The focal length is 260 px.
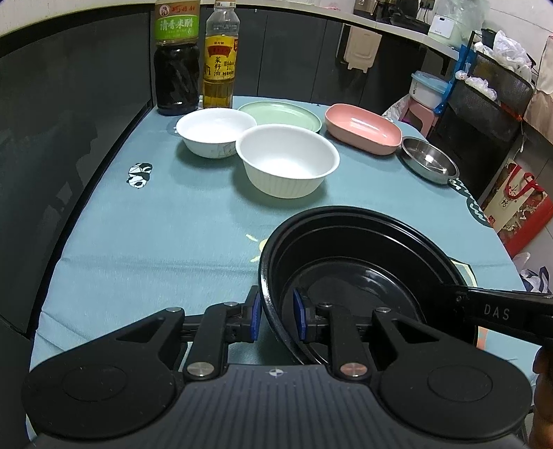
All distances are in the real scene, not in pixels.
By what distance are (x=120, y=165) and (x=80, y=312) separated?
0.212 meters

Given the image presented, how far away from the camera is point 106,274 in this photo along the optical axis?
0.198m

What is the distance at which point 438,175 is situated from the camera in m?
0.366

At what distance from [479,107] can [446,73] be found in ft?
2.413

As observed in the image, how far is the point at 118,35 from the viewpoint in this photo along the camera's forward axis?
38.8 cm

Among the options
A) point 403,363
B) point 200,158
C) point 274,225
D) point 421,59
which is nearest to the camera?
point 403,363

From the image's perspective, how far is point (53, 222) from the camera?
301 millimetres

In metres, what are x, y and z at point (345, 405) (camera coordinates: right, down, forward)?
(0.015, 0.039, 0.046)

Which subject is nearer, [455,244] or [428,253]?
[428,253]

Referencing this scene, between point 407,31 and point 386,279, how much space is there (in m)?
1.320

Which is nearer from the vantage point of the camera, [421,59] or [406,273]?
[406,273]

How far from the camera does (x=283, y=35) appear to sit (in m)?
1.227

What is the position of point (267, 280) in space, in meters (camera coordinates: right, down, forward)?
(-0.005, 0.031, 0.145)

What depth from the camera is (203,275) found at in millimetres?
215

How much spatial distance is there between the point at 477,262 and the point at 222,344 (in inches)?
13.64

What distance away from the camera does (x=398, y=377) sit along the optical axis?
0.052 meters

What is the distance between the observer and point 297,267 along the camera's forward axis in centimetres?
20.2

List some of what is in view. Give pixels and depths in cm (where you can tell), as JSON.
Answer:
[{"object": "pink square dish", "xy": [363, 133]}, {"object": "green plate", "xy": [279, 114], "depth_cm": 45.4}, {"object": "red gift bag", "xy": [517, 204]}, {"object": "smaller white bowl", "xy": [214, 131], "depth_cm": 35.1}, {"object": "dark vinegar bottle", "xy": [177, 58], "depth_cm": 34.4}, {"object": "black bowl", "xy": [345, 263], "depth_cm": 22.0}]
